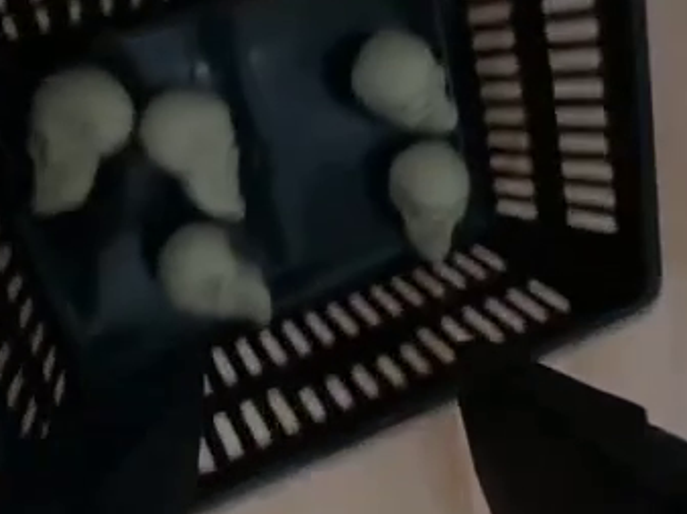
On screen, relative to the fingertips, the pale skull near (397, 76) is higher.
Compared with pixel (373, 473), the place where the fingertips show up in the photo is higher.
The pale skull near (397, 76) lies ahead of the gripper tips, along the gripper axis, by 72 mm.
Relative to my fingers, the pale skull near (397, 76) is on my right.
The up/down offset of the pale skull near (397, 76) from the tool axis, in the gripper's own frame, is 42 mm up.
